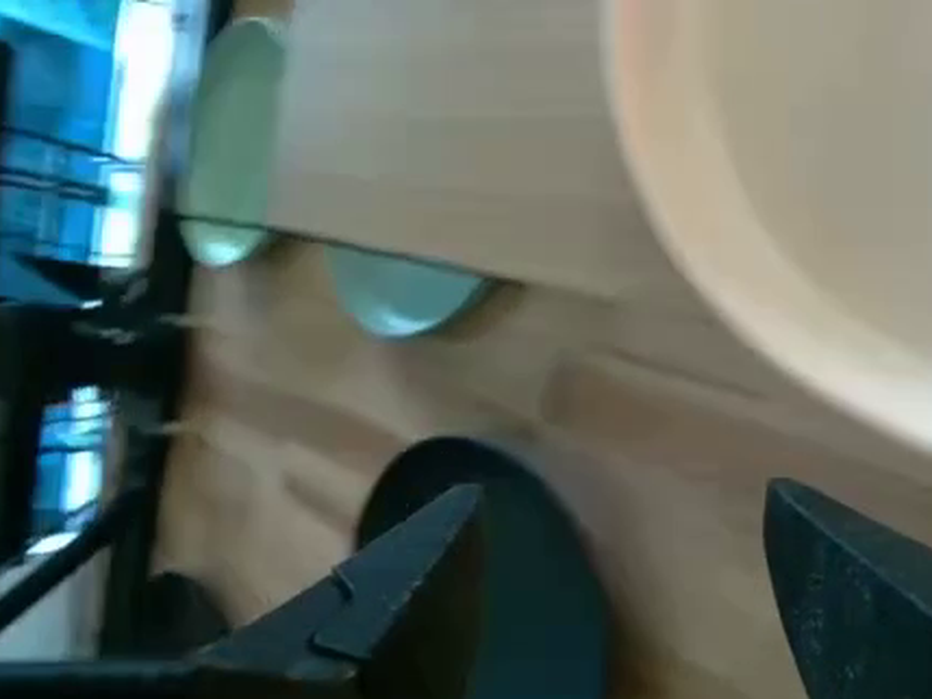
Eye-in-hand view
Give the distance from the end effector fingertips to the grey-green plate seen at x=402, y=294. 15.1 inches.
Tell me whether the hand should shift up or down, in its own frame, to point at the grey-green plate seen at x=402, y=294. Down.
